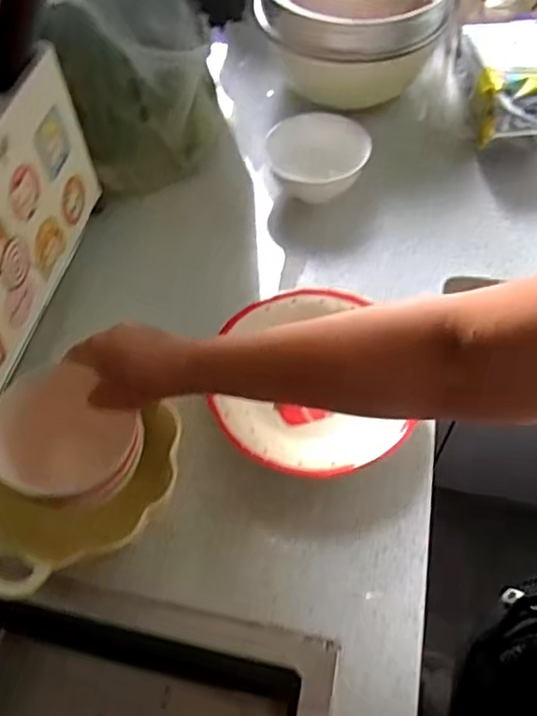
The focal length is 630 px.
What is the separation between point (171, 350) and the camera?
465 millimetres

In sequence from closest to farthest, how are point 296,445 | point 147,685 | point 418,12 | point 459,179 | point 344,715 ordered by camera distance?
point 344,715, point 296,445, point 147,685, point 418,12, point 459,179

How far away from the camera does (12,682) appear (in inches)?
25.57

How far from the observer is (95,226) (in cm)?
83.2

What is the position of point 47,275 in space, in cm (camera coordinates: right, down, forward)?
(-25.0, -9.4, 69.2)

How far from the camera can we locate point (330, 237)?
0.815m

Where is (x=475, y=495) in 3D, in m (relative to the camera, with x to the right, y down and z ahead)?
(0.406, 0.271, 1.302)

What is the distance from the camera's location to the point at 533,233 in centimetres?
77.7

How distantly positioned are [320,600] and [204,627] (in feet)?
0.332

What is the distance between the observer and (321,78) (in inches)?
33.13

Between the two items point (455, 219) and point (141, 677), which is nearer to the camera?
point (141, 677)

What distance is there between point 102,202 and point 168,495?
0.442m

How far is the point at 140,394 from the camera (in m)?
0.501

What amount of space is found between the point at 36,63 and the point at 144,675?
64.9 cm

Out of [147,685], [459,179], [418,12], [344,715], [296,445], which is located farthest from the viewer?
[459,179]

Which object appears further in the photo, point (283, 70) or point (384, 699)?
point (283, 70)

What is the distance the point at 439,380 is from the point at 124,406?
25.1cm

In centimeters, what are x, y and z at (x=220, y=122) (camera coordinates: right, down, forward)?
(-7.0, -33.3, 87.8)

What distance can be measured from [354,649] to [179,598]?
15.1 centimetres

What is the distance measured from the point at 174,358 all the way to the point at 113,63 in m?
0.465

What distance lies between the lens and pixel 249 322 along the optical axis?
668mm

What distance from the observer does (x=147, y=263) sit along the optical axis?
3.043 feet

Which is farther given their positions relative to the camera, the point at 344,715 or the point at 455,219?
the point at 455,219
